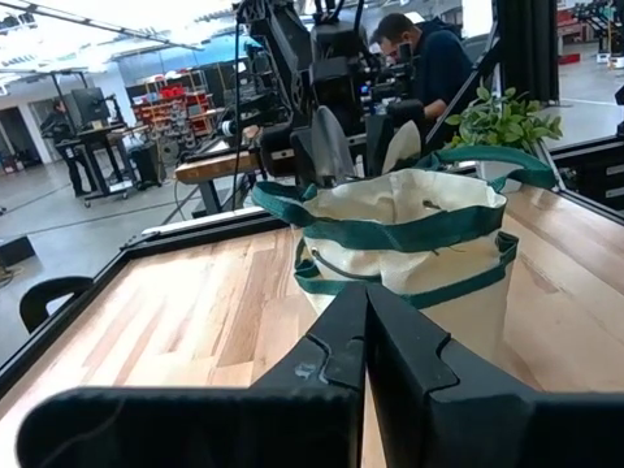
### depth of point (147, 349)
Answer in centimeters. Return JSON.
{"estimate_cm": 50.2}

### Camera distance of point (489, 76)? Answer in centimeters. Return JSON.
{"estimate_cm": 70.9}

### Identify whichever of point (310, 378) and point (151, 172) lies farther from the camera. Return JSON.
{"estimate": "point (151, 172)"}

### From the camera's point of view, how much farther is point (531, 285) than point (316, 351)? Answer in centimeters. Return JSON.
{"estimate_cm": 37.6}

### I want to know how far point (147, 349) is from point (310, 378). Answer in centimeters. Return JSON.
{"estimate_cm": 49.5}

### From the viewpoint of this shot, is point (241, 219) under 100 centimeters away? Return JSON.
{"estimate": true}

